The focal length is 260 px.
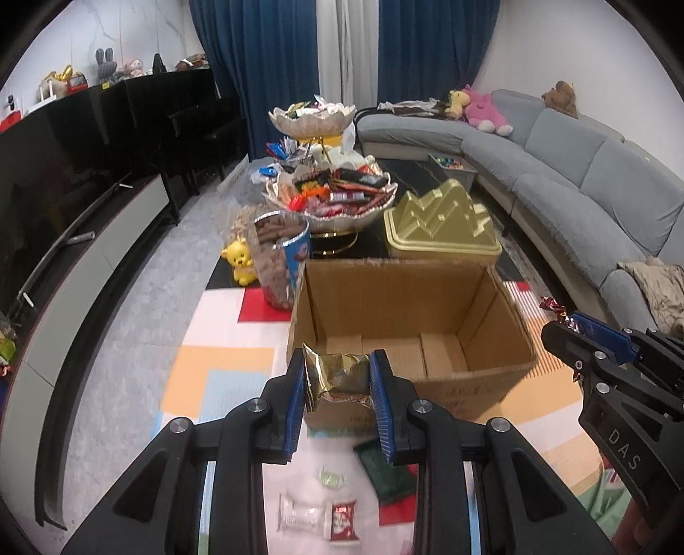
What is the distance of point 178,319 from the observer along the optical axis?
0.968 metres

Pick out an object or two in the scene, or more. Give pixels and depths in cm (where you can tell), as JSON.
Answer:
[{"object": "clear snack jar", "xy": [280, 261]}, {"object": "gold foil snack packet", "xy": [336, 380], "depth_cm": 10.7}, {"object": "yellow bear toy", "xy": [242, 261], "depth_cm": 46.5}, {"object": "gold mountain-shaped tin", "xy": [440, 226], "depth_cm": 38.7}, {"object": "green packet", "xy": [389, 470]}, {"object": "grey sofa", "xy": [577, 192]}]

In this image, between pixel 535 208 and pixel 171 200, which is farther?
pixel 171 200

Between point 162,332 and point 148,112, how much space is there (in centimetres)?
147.4

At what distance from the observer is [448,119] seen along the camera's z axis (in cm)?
178.7

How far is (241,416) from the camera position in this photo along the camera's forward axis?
0.068m

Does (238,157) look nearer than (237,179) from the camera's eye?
No

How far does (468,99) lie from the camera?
69.26 inches

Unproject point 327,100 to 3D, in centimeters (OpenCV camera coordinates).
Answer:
(-10.7, -179.7, 201.3)

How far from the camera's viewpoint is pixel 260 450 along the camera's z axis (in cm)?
6.1

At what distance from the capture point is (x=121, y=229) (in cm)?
97.1

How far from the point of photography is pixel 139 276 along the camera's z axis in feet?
3.873

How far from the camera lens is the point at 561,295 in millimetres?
958

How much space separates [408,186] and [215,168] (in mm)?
2104

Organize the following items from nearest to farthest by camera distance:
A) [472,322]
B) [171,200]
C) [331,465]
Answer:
[331,465] < [472,322] < [171,200]

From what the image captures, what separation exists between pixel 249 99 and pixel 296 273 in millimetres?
2495

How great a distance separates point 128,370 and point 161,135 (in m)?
1.324

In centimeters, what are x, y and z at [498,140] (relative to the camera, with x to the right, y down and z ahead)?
(120.2, -113.3, 147.0)
